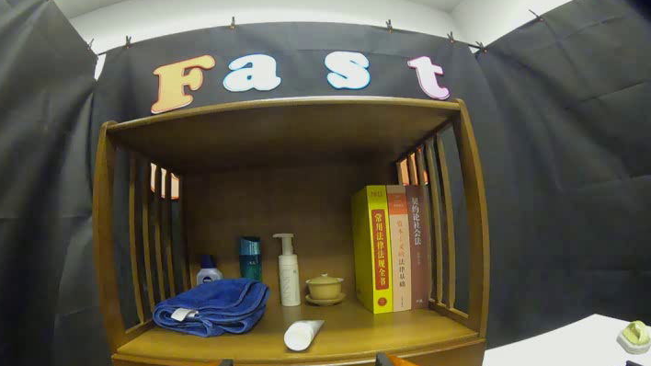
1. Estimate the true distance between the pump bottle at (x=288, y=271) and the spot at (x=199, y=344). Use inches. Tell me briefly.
My estimate is 14.3 in.
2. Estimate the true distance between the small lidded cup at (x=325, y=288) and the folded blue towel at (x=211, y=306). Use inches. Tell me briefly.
My estimate is 12.2 in.
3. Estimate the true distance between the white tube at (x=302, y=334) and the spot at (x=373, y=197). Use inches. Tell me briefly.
My estimate is 14.9 in.
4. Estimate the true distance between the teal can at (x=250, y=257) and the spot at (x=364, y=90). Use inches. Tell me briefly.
My estimate is 35.0 in.
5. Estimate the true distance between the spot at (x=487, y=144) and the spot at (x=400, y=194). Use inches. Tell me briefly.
My estimate is 31.9 in.
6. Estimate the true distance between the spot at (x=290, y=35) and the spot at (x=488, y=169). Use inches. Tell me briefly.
My estimate is 43.2 in.
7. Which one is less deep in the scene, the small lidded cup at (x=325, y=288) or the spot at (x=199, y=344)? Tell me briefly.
The spot at (x=199, y=344), by the look of it.
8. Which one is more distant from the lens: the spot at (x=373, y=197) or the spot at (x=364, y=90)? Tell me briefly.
That's the spot at (x=364, y=90).
